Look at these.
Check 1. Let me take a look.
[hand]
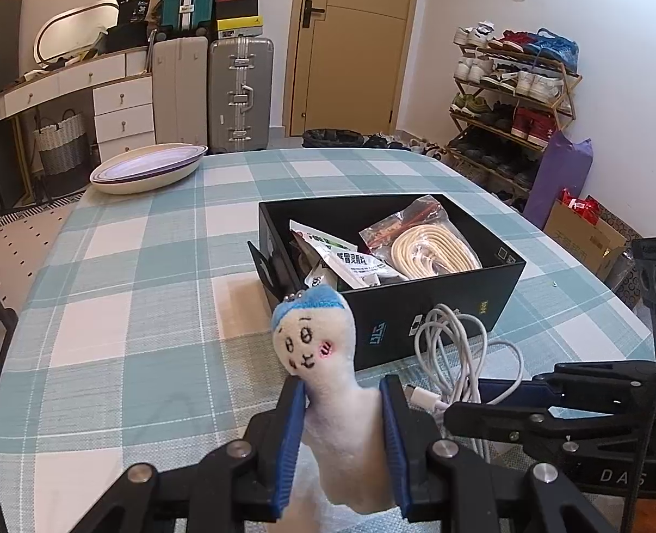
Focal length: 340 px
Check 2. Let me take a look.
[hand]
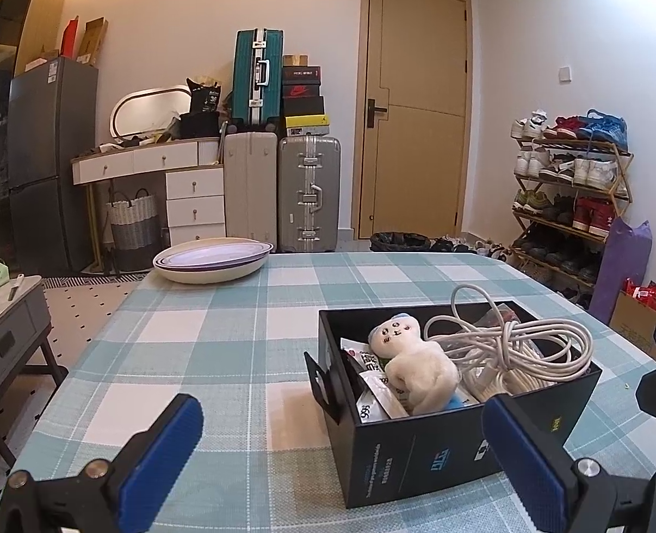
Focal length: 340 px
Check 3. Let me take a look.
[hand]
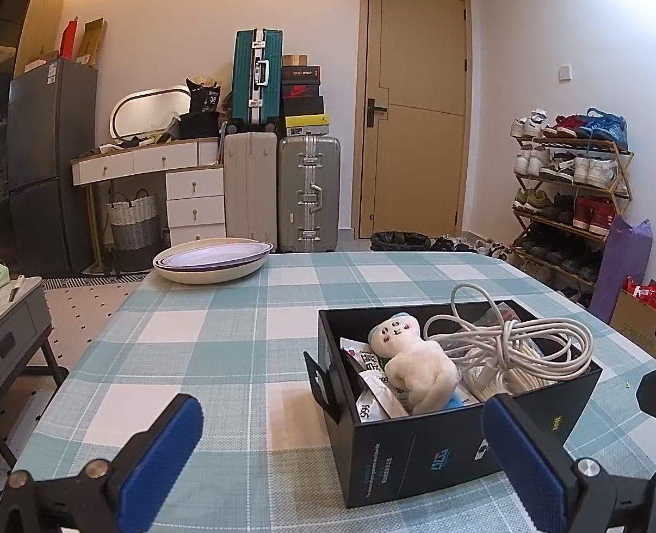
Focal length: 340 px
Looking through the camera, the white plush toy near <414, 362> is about 18.0 cm away.
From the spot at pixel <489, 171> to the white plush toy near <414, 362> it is 248.4 cm.
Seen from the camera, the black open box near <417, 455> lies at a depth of 14.5 cm.
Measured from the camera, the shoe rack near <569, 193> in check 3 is 136.6 cm away.
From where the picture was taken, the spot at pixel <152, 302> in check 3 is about 41.4 cm away.
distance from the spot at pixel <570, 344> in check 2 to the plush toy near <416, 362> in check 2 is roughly 10.3 cm
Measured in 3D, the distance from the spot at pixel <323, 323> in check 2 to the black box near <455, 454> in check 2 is 12.0 cm.
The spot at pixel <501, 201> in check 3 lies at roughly 212.2 cm from the camera.
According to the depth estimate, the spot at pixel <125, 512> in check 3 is 4.9 cm from the camera.
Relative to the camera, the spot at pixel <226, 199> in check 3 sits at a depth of 180.4 cm.
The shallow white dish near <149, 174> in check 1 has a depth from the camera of 40.2 cm.
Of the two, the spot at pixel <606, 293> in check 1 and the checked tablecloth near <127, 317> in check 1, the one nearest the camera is the checked tablecloth near <127, 317> in check 1.
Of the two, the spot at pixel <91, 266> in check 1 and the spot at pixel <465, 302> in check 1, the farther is the spot at pixel <91, 266> in check 1.
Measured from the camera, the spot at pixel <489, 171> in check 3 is 223.5 cm away.
